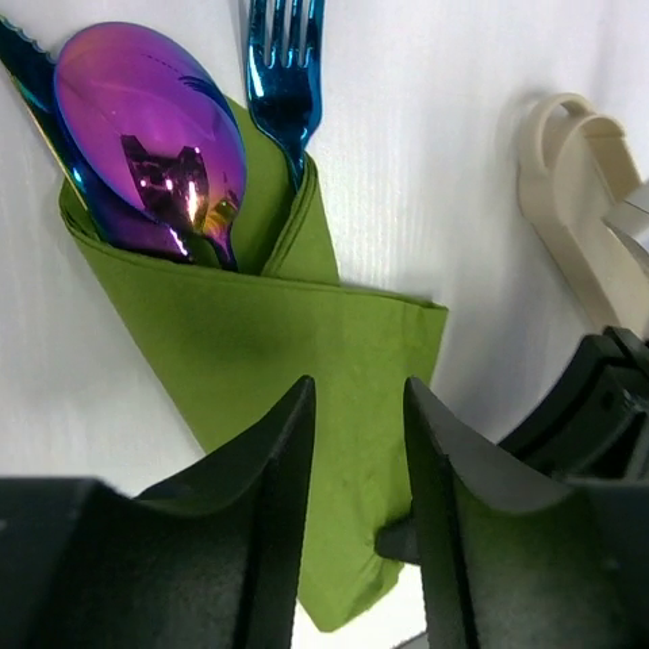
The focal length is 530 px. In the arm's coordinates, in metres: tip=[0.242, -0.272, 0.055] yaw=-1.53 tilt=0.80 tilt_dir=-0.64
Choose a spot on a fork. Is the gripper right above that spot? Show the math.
Fork: at (284, 93)
Where the gripper would land: (300, 356)
Error right in the picture: about -0.002 m
Error up in the picture: about 0.081 m
Picture right, in the arm's axes = (cos(yaw), sin(yaw)) = (cos(-1.53), sin(-1.53)) = (0.041, -0.999)
Picture up, in the arm's axes = (-sin(yaw), cos(yaw)) = (0.999, 0.041)
Move = error right * picture right + error up * picture up = -0.002 * (0.041, -0.999) + 0.081 * (0.999, 0.041) = (0.081, 0.005) m
New position = tip + move = (0.242, -0.272) + (0.081, 0.005) = (0.323, -0.267) m
Distance to move = sqrt(0.081^2 + 0.005^2) = 0.081 m
Lined up (within 0.02 m)? 0.081 >= 0.02, so no
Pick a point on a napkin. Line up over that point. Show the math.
Napkin: at (227, 338)
Where the gripper would land: (300, 356)
Error right in the picture: about -0.025 m
Error up in the picture: about 0.011 m
Picture right, in the arm's axes = (cos(yaw), sin(yaw)) = (cos(-1.53), sin(-1.53)) = (0.041, -0.999)
Picture up, in the arm's axes = (-sin(yaw), cos(yaw)) = (0.999, 0.041)
Move = error right * picture right + error up * picture up = -0.025 * (0.041, -0.999) + 0.011 * (0.999, 0.041) = (0.010, 0.025) m
New position = tip + move = (0.242, -0.272) + (0.010, 0.025) = (0.252, -0.247) m
Distance to move = sqrt(0.010^2 + 0.025^2) = 0.027 m
Already lined up (within 0.02 m)? 0.027 >= 0.02, so no
